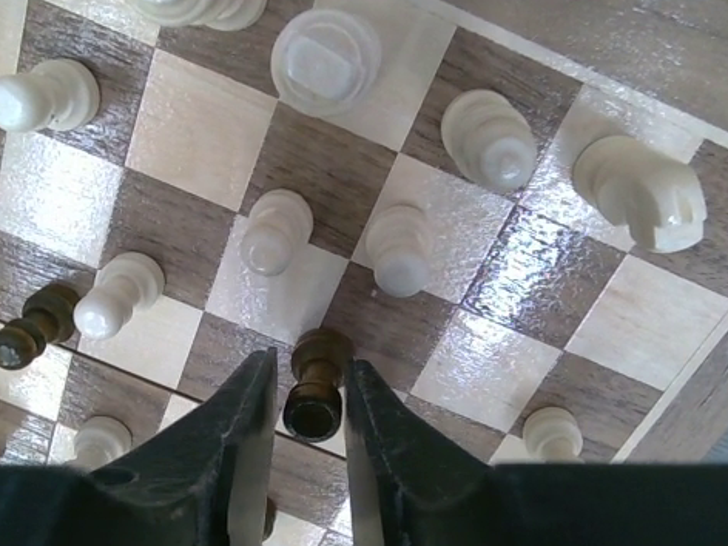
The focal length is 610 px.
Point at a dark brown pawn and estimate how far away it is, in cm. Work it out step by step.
Pixel: (43, 324)
Edges: (1, 365), (75, 291)
Apparent size = √((75 - 1)² + (365 - 291)²) = 105 px
Actual size ≈ 2.8 cm
Depth = focal length × actual size / apparent size = 610 × 2.8 / 105 = 16.3 cm
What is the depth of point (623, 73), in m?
0.130
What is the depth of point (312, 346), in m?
0.158
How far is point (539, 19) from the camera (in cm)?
12.7
